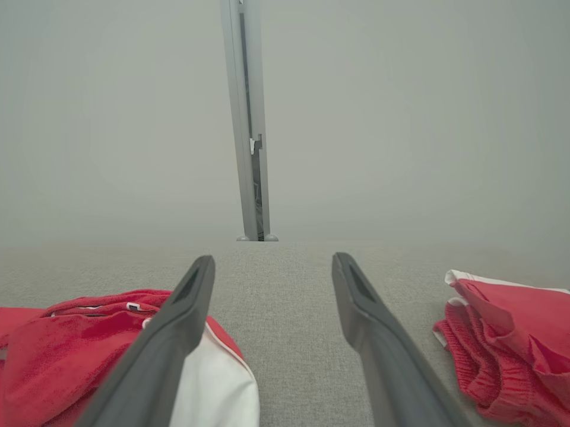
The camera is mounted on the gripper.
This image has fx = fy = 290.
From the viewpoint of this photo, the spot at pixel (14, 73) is 65.9 centimetres away.
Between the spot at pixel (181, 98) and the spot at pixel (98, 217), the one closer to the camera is the spot at pixel (181, 98).
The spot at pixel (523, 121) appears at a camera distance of 65.8 centimetres.
